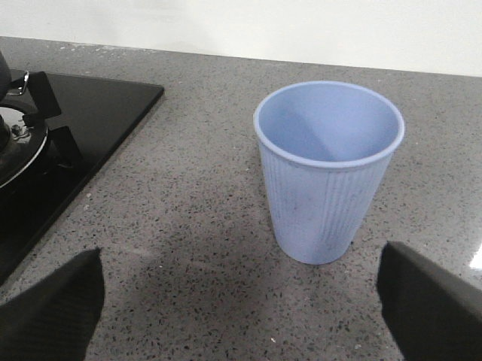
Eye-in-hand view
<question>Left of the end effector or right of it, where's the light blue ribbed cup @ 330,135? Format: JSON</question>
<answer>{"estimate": "right"}</answer>
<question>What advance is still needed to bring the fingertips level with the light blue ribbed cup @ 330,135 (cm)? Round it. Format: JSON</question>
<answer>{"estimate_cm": 14}</answer>
